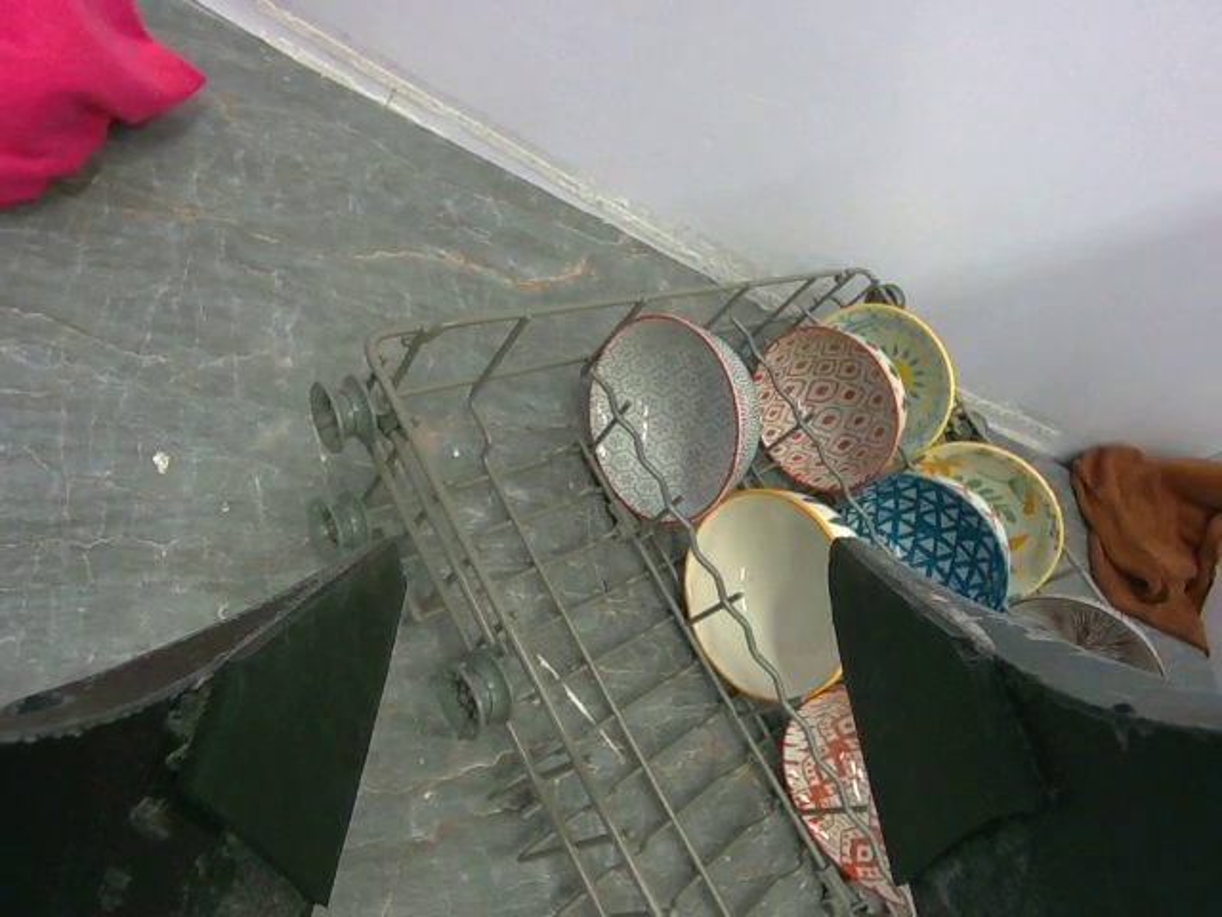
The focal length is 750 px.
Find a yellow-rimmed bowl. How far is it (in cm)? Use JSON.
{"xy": [892, 329], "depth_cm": 53.4}
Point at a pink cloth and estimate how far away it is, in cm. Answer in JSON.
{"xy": [83, 65], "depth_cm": 34.6}
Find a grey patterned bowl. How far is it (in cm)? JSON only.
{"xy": [680, 381], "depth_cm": 42.4}
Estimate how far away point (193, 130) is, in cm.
43.7
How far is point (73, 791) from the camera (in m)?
0.066
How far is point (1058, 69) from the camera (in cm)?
50.3
